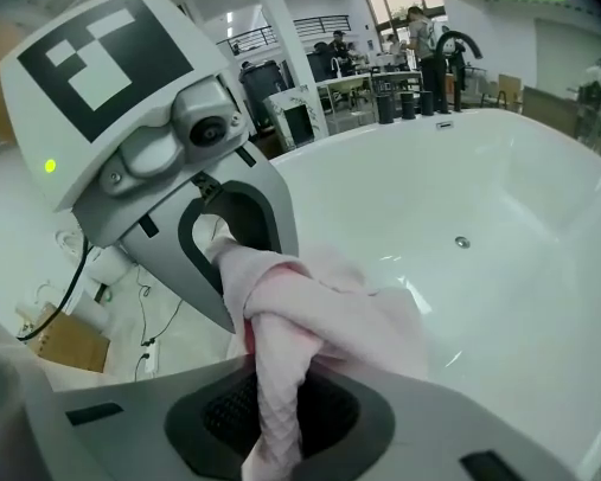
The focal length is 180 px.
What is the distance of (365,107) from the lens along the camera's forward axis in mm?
2697

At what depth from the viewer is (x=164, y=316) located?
880mm

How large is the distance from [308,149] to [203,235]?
146.5 cm

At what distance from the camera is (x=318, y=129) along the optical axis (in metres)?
2.149

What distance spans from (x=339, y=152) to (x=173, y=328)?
1.195 m

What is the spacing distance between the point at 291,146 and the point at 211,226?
4.602 ft

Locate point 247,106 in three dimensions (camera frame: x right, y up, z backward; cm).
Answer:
(-72.3, 196.5, -223.2)

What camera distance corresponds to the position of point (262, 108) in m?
2.279

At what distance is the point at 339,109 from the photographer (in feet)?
8.720

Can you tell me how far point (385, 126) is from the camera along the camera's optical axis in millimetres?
478

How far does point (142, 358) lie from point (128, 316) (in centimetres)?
47.2

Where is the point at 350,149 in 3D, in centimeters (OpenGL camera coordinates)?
(14.0, 25.5, -47.6)

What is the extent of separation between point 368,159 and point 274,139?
2.385 metres

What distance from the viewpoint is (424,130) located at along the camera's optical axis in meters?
0.497

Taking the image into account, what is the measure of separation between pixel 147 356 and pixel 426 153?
1578 millimetres

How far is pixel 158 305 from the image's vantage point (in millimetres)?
965

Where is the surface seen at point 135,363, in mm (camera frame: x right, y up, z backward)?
(-951, -683, -627)

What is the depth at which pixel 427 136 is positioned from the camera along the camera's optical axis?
505 mm
